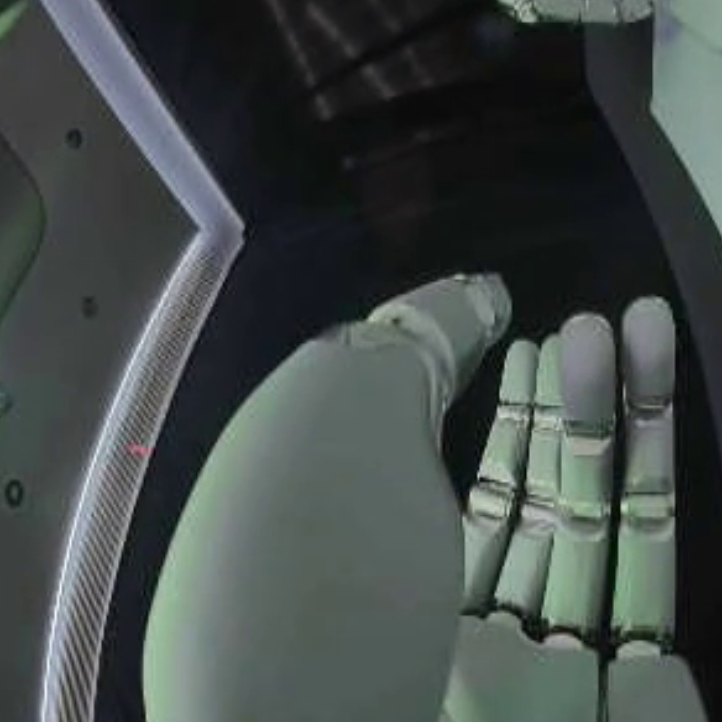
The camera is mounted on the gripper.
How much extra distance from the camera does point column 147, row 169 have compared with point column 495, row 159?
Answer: 0.23 meters
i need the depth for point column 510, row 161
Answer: 1.05 meters
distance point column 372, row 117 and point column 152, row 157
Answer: 1.00 meters
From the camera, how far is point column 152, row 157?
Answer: 1.31 meters
